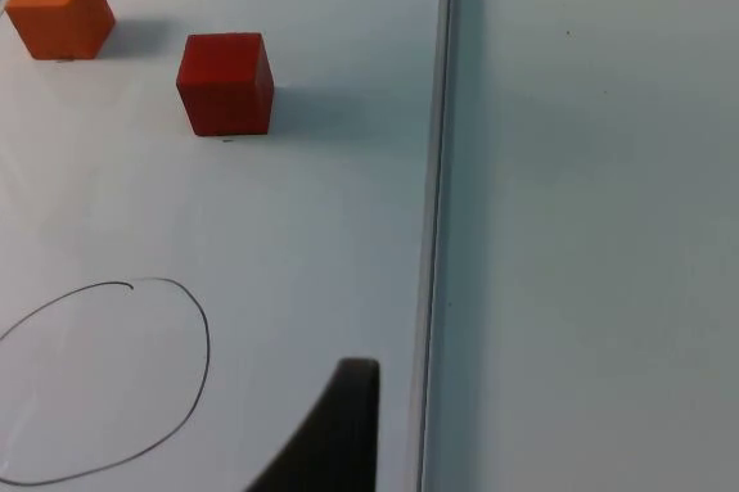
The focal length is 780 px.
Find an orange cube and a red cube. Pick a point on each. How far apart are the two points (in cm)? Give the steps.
Orange cube: pixel (58, 10), depth ≈ 57.6 cm
Red cube: pixel (225, 82), depth ≈ 50.3 cm
Gap in the image plane ≈ 15.2 cm
Depth gap = 57.6 − 50.3 = 7.3 cm
Straight-line distance = √(gap in the image plane² + depth gap²) = √(15.2² + 7.3²) = 16.9 cm
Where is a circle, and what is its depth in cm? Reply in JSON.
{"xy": [97, 378], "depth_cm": 42.9}
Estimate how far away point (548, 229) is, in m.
0.478
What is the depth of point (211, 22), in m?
0.632
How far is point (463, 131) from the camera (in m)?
0.540
